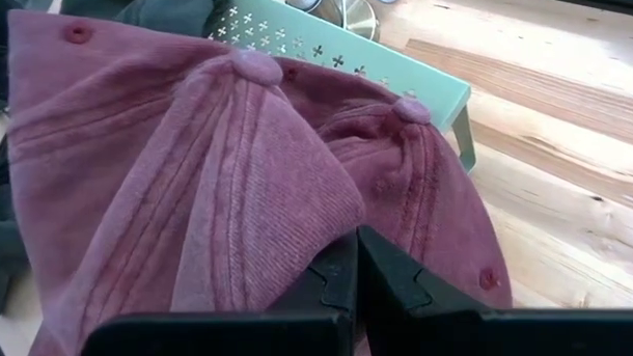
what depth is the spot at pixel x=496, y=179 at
28.0 cm, roughly.
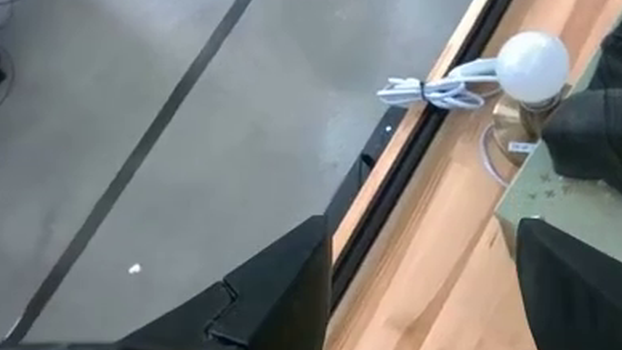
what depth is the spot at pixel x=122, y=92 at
206.3 cm, roughly.
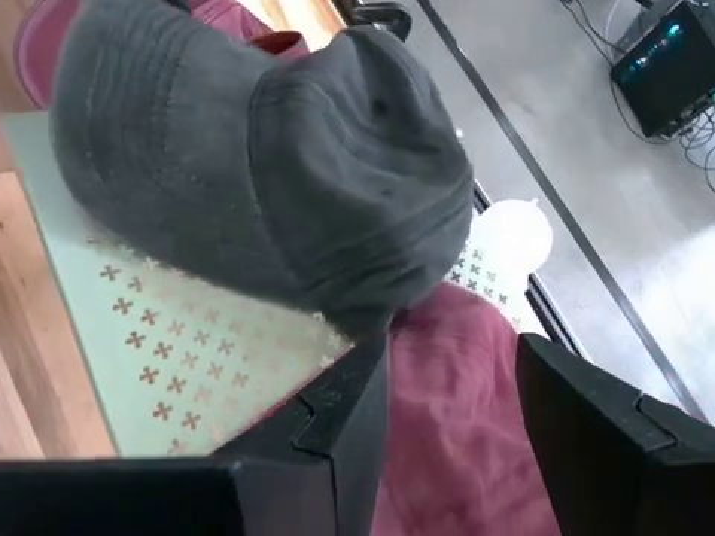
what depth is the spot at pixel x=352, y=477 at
6.9 cm, roughly.
